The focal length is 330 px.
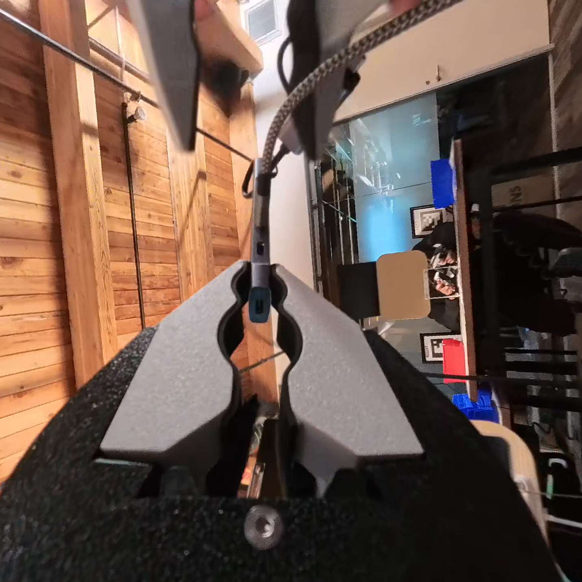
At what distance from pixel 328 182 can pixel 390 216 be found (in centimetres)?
89.1

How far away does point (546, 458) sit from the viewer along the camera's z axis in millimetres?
2141

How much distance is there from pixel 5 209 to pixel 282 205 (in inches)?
119.33

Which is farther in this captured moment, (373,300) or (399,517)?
(373,300)

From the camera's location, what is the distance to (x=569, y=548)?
1.89 metres

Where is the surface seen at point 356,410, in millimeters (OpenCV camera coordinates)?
(14, 26, 73)

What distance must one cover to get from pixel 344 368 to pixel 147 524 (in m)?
0.05

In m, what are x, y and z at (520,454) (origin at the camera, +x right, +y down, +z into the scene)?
(0.276, 0.200, 0.426)

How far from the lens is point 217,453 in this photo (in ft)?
0.23

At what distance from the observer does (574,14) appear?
107.65 inches

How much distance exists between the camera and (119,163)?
2.85 m

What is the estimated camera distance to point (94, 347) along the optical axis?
7.266 ft

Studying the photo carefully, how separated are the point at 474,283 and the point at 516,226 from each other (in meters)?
0.51

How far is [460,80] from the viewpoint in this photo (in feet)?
11.60

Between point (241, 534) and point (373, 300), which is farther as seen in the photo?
point (373, 300)

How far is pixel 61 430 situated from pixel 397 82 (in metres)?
4.58

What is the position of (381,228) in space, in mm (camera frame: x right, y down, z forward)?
(1027, -726, 3974)

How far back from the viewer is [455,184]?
1.60 meters

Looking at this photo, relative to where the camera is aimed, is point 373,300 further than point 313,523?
Yes

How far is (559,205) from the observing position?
10.721 feet

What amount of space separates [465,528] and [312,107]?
5.09 inches
